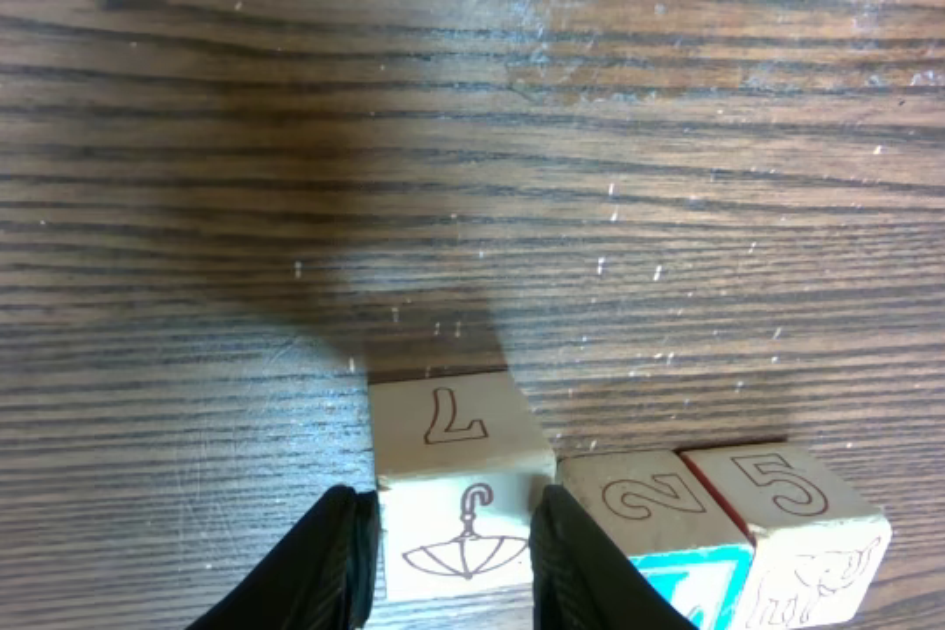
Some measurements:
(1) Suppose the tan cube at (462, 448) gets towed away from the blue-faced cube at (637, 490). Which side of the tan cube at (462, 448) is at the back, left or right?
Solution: right
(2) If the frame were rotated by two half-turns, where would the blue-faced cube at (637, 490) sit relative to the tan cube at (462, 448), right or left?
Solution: right
